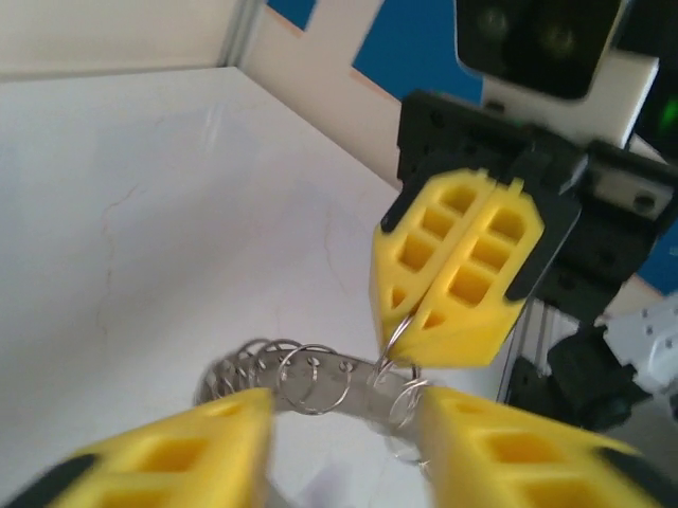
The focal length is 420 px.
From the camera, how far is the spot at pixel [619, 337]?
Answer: 41.4 centimetres.
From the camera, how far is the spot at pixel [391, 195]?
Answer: 75.5 centimetres.
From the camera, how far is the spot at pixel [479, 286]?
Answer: 12.4 centimetres.
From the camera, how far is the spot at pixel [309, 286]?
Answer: 50.0 centimetres.
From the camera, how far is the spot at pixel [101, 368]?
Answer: 32.9 centimetres.
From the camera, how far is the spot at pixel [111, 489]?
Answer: 5.9 centimetres.
